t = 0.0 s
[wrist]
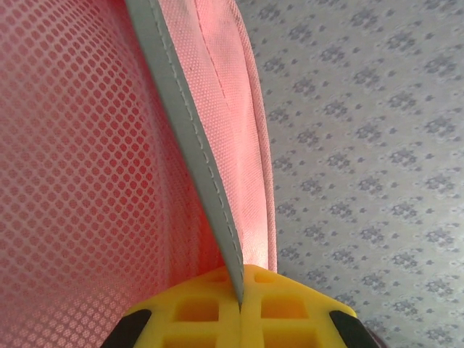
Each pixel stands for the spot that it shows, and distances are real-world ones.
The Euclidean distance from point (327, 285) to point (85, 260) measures 0.727 meters.
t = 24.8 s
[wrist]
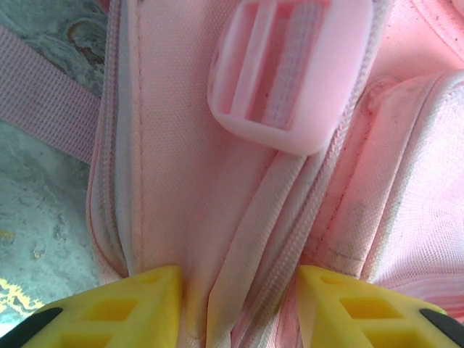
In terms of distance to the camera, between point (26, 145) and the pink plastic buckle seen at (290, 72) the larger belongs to point (26, 145).
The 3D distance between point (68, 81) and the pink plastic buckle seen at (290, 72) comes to 0.086 meters.
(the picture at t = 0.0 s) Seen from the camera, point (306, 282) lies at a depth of 0.728 meters.
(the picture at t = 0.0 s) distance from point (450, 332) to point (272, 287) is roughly 0.792 meters
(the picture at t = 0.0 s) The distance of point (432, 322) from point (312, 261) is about 0.287 meters.
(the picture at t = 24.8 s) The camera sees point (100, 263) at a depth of 0.094 meters.
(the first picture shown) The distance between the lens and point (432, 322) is 0.636 meters.
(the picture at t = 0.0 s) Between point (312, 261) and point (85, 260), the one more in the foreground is point (85, 260).
